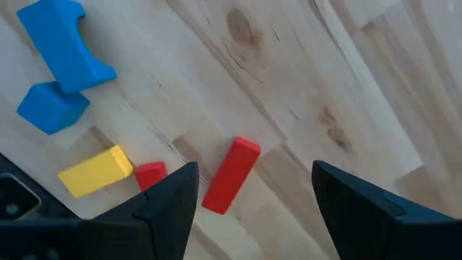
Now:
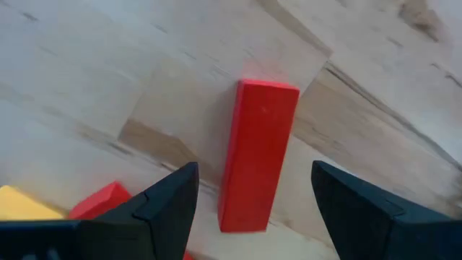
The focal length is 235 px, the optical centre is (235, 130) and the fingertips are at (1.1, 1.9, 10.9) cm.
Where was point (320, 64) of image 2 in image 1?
[279, 142]
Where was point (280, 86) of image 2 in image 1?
[251, 146]
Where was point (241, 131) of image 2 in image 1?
[227, 161]
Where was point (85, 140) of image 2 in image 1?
[156, 136]
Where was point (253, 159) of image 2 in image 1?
[229, 176]
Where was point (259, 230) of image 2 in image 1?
[220, 213]
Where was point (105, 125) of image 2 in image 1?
[169, 134]
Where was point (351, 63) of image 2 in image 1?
[296, 148]
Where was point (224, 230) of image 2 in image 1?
[203, 205]
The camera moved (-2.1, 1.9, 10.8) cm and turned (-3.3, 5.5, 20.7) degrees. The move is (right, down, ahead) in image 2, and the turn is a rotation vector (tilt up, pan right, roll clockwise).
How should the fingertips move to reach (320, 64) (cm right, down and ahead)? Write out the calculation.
In image 1: (279, 142)
Lens distortion: small
Corrected for the turn = (279, 142) rotated by (3.3, -5.5, -20.7) degrees = (255, 117)
Shift in x = 255 − 320 = -65 px
Pixels from centre = 255 − 235 = 20 px
Depth = (focal length × move right − pixels from centre × move ahead) / shift = (235 × (-2.1) − 20 × 10.8) / (-65) = (-493.5 − 216) / (-65) = -709.5 / (-65) = 10.9 cm
Right of the camera = (x − centre x) × depth / focal length = (320 − 235) × 10.9 / 235 = 3.9 cm
Down from the camera = (y − centre y) × depth / focal length = (64 − 130) × 10.9 / 235 = -3.1 cm
From the fingertips = (right, down, depth) − fingertips = (3.9, -3.1, 10.9) − (1.1, 1.9, 10.9) = (2.8, -5.0, 0.0) cm
Between the fingers? no
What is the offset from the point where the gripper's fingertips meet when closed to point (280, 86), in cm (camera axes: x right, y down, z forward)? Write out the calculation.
In image 1: (251, 146)
Lens distortion: small
Corrected for the turn = (251, 146) rotated by (3.3, -5.5, -20.7) degrees = (231, 130)
Shift in x = 231 − 280 = -49 px
Pixels from centre = 231 − 235 = -4 px
Depth = (focal length × move right − pixels from centre × move ahead) / shift = (235 × (-2.1) − (-4) × 10.8) / (-49) = (-493.5 − (-43.2)) / (-49) = -450.3 / (-49) = 9.2 cm
Right of the camera = (x − centre x) × depth / focal length = (280 − 235) × 9.2 / 235 = 1.8 cm
Down from the camera = (y − centre y) × depth / focal length = (86 − 130) × 9.2 / 235 = -1.7 cm
From the fingertips = (right, down, depth) − fingertips = (1.8, -1.7, 9.2) − (1.1, 1.9, 10.9) = (0.7, -3.6, -1.7) cm
Between the fingers? no
